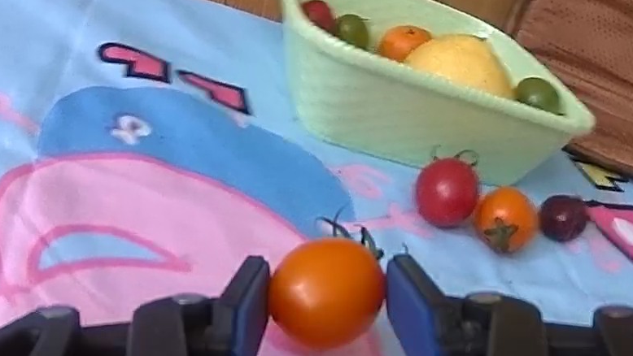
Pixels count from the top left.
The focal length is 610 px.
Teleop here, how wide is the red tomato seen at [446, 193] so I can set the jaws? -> 3 centimetres
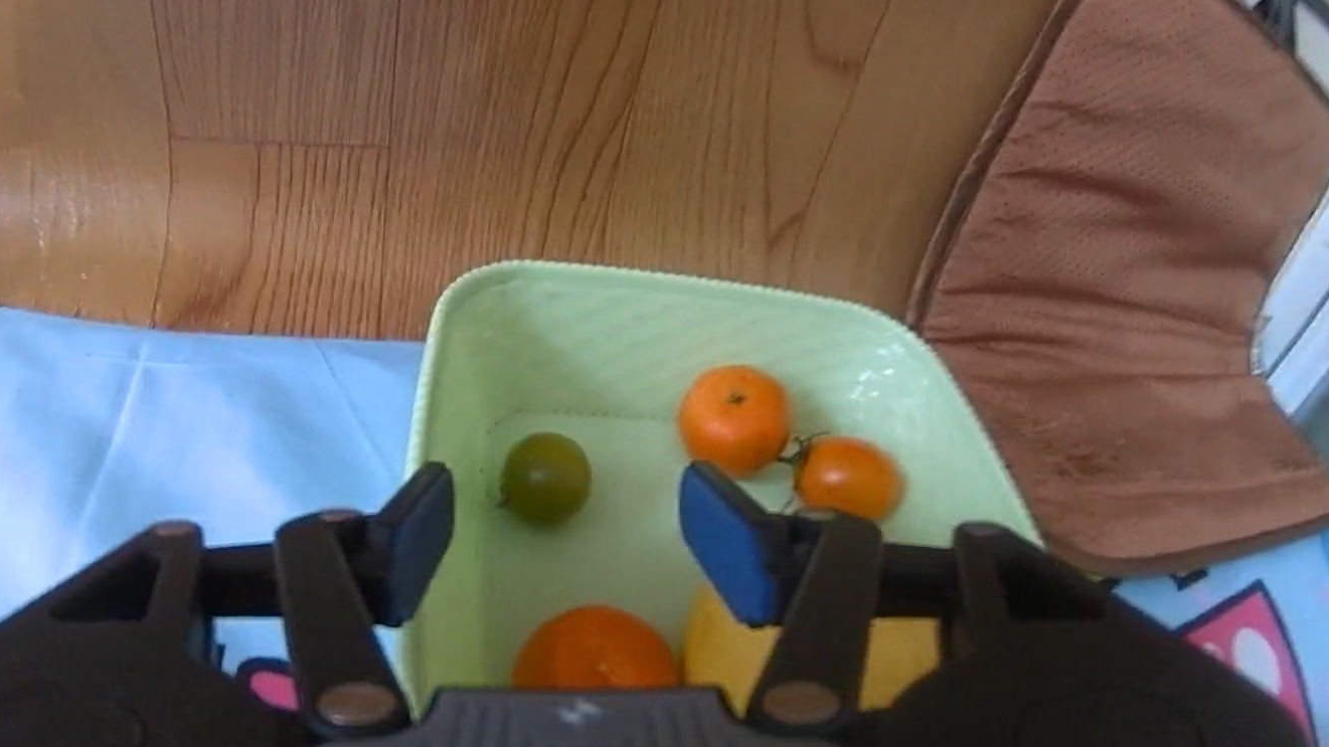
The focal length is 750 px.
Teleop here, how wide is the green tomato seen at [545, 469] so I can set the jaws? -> 3 centimetres
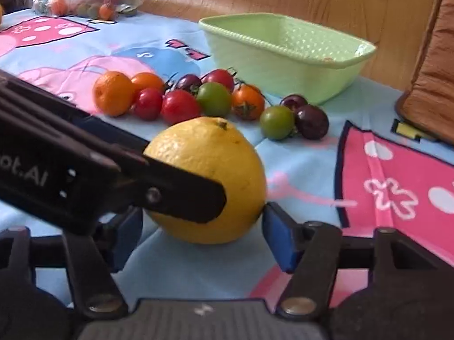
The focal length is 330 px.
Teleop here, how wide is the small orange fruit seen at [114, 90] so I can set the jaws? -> 4 centimetres
